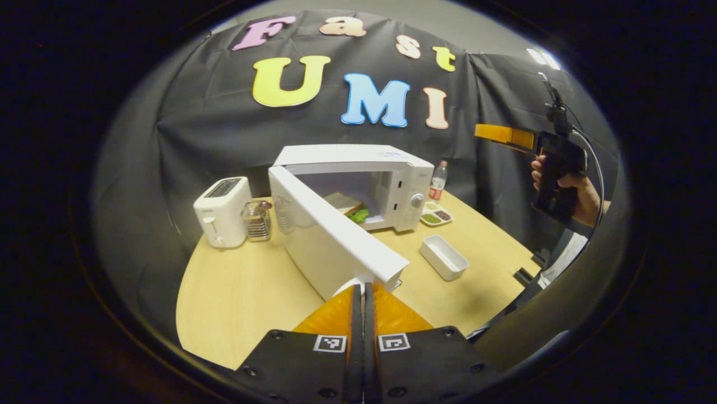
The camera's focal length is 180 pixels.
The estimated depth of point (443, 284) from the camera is 0.395 meters.
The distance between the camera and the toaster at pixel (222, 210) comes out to 0.389 meters.
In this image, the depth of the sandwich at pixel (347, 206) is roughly 0.582 meters.
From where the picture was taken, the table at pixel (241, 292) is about 0.327 meters away.
